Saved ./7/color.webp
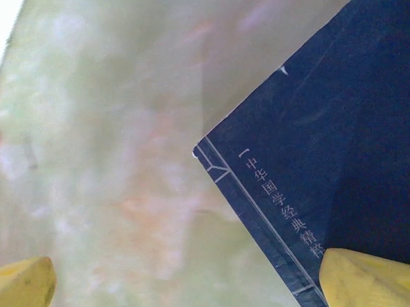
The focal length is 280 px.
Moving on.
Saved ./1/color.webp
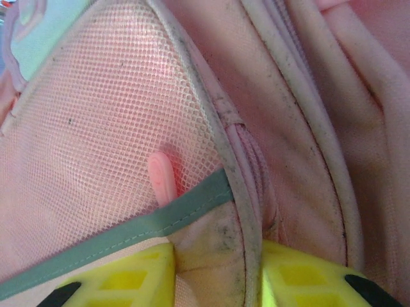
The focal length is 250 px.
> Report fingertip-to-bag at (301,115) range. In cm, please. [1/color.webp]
6.1 cm.
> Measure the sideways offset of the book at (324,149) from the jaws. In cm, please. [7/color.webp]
Right by 4.6 cm.
